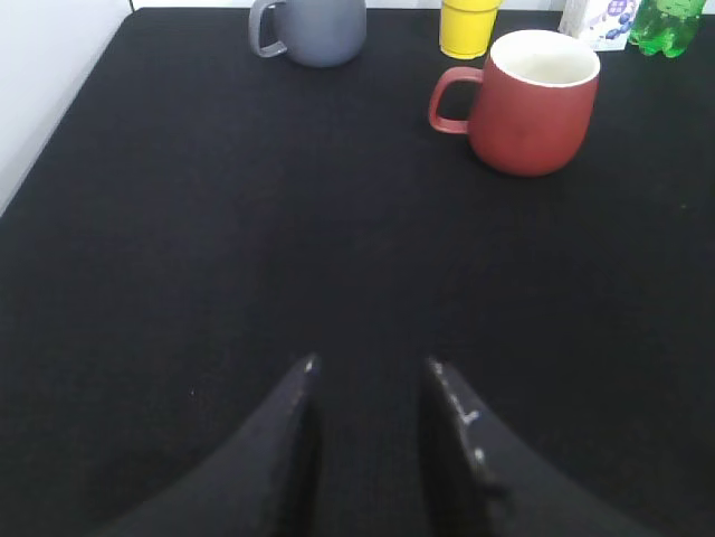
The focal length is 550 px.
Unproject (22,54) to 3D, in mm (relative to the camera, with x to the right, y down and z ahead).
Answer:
(-273, -160, 452)

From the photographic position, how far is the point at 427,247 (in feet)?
1.22

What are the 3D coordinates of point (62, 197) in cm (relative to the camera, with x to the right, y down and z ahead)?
(-21.3, -3.8, 40.0)

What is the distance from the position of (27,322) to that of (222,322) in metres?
0.12

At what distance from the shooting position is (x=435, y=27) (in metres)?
0.59

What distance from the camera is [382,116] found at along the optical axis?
1.561 ft

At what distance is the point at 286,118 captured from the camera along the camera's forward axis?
47.2cm

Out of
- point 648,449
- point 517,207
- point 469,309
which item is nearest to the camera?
point 648,449

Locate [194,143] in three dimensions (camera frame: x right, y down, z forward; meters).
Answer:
(-0.131, -0.086, 0.444)

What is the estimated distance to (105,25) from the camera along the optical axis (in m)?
0.56

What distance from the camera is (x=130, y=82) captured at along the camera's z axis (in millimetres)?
503

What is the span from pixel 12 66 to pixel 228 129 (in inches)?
6.89

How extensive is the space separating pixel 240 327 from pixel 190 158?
16.9cm

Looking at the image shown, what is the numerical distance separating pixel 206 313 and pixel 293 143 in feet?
0.57

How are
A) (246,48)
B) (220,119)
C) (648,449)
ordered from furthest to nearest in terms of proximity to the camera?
(246,48) → (220,119) → (648,449)

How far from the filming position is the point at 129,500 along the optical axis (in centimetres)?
26.1

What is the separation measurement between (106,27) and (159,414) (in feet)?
1.44

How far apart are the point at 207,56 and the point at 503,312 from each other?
15.08 inches

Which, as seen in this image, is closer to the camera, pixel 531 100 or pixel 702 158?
pixel 531 100

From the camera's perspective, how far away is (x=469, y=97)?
497 mm

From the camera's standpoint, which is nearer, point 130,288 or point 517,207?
point 130,288

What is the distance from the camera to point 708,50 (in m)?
0.57

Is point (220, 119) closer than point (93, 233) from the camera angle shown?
No
